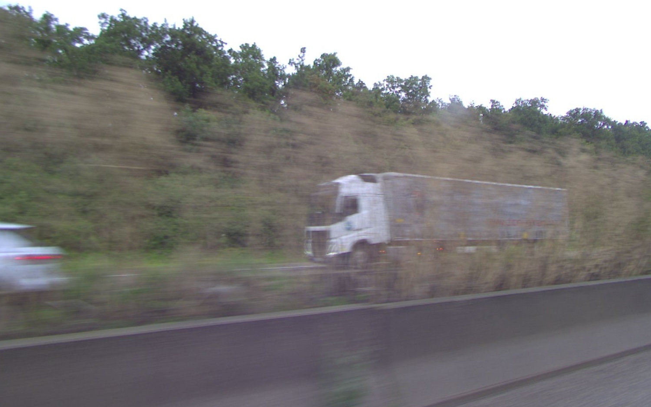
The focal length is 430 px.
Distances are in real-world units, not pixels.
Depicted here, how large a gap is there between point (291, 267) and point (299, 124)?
1.25 meters

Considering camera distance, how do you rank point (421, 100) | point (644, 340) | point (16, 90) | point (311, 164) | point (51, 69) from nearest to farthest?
point (16, 90), point (51, 69), point (311, 164), point (421, 100), point (644, 340)

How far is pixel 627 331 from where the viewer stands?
518cm

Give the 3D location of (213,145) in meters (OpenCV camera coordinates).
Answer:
(-0.87, -0.43, 3.33)

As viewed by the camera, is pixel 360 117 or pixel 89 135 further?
pixel 360 117

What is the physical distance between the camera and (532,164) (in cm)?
577

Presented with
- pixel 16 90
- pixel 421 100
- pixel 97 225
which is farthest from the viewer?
pixel 421 100

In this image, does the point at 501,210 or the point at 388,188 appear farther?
the point at 501,210

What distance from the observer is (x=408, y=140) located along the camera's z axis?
15.7 feet

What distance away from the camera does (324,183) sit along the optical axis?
3.77 meters

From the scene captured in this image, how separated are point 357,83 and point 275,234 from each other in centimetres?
170

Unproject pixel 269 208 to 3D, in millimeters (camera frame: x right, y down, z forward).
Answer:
(-502, 40, 3784)

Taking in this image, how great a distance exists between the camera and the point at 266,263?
3748mm

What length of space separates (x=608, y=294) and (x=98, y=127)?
5645 millimetres

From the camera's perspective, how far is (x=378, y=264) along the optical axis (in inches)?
160

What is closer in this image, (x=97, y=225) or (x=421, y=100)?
(x=97, y=225)

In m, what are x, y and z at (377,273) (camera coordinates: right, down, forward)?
(0.49, 0.63, 4.05)

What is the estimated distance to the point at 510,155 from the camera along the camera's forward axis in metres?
5.17

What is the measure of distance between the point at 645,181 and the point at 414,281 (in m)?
6.36

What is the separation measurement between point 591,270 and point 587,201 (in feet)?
3.19

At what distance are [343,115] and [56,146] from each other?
7.75 feet

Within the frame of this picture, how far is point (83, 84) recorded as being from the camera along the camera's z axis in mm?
3175

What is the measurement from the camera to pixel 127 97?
10.1 ft
